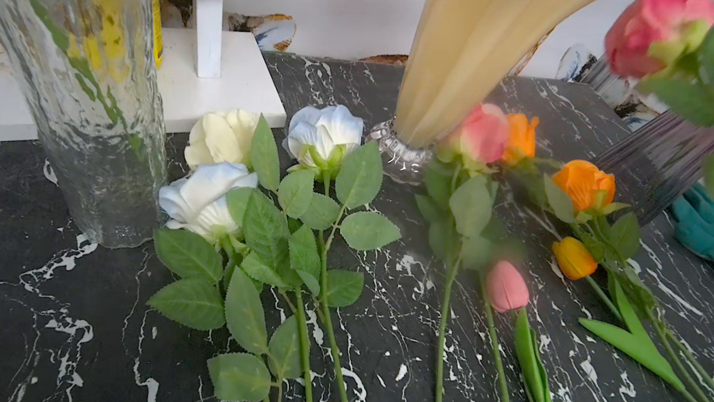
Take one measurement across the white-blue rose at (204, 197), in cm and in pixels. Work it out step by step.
Physical size ≈ 5.2 cm
Endpoints: (193, 231), (216, 163)
Size in pixels = √((216 - 193)² + (231 - 163)²) = 72 px
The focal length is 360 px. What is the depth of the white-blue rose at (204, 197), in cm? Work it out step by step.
Depth = focal length × physical size / size in pixels = 360 × 5.2 / 72 = 26.0 cm
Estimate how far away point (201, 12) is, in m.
0.351
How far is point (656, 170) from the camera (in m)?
0.433
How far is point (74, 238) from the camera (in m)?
0.288
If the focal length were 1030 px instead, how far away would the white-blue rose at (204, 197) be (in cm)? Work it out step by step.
Depth = focal length × physical size / size in pixels = 1030 × 5.2 / 72 = 74.4 cm
